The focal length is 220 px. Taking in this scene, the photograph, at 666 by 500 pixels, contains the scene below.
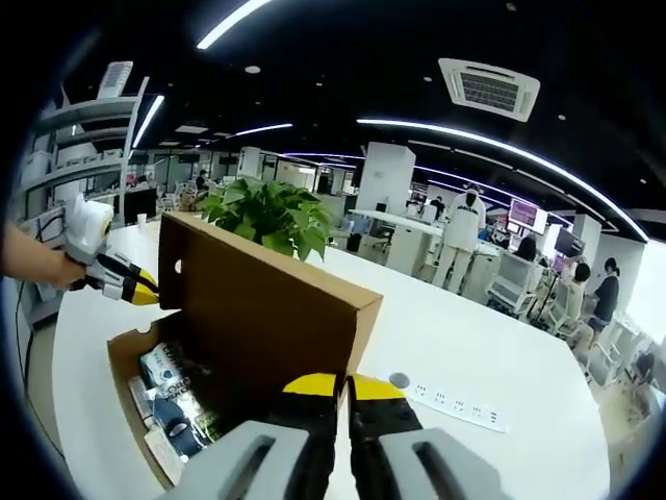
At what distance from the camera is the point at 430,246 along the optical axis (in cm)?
331.5

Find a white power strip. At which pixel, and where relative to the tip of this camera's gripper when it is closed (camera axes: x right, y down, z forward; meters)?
(447, 401), offset (0.183, 0.187, 0.190)

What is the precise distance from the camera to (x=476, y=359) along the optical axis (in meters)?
0.439

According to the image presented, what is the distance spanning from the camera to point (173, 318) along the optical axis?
268 mm

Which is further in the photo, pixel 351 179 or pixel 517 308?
pixel 351 179

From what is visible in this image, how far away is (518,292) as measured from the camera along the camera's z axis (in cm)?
181.9

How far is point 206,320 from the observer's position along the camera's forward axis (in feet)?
0.784

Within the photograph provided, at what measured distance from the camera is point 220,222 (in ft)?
1.594

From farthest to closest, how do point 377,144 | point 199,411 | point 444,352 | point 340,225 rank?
1. point 377,144
2. point 340,225
3. point 444,352
4. point 199,411

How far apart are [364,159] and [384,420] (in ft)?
19.728

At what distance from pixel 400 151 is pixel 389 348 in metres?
5.590

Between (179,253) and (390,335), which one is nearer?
(179,253)

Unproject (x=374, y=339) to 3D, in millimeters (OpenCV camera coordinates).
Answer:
(72, 157, 477)

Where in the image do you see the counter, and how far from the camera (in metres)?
[500, 376], 0.378 metres

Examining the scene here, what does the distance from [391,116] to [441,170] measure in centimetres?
282.0

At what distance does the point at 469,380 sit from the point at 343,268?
0.613 metres

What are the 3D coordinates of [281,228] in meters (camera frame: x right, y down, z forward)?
(-0.149, -0.101, 0.519)

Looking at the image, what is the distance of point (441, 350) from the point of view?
0.465m

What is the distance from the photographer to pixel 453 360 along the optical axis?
1.419ft
